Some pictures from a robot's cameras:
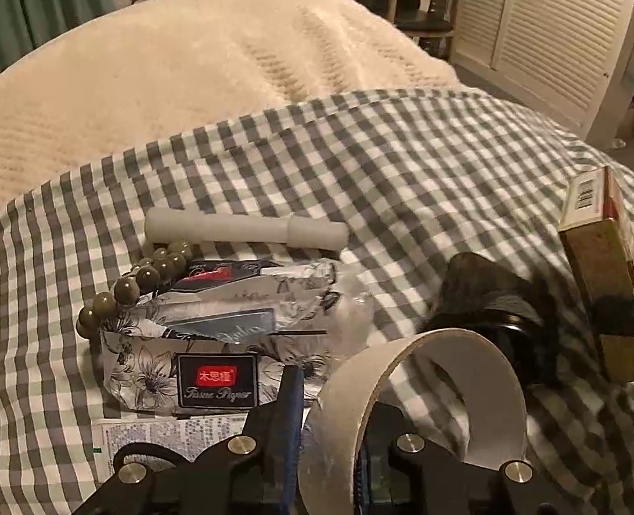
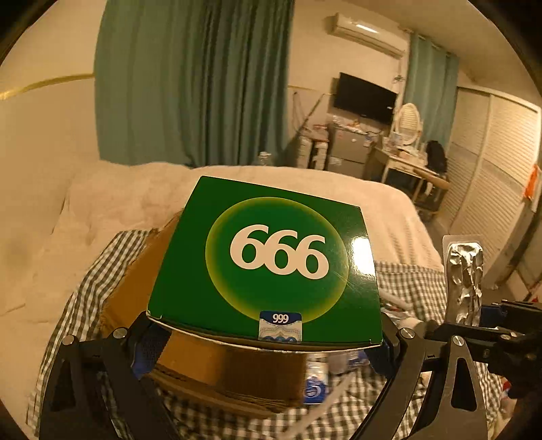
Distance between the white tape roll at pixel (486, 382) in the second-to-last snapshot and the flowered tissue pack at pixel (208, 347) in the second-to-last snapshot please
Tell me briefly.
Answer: Best guess: 117 mm.
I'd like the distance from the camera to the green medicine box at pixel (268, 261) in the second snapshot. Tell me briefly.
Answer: 76 mm or so.
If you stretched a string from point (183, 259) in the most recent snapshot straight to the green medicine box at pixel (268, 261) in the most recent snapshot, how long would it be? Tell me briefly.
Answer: roughly 31 mm
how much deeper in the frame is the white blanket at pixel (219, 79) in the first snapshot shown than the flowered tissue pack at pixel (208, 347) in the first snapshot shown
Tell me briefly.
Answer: 151 mm behind.
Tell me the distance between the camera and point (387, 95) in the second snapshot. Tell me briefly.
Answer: Estimated at 1638 mm.
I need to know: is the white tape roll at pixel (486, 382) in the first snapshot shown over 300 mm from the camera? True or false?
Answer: False
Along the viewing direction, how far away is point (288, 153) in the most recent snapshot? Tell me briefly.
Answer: About 2163 mm.
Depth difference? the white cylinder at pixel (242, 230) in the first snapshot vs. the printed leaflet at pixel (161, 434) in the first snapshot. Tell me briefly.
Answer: Estimated 74 mm.
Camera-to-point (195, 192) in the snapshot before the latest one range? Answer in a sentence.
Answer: That's 224 mm.
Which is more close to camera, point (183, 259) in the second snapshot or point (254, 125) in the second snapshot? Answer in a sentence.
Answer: That would be point (183, 259) in the second snapshot.
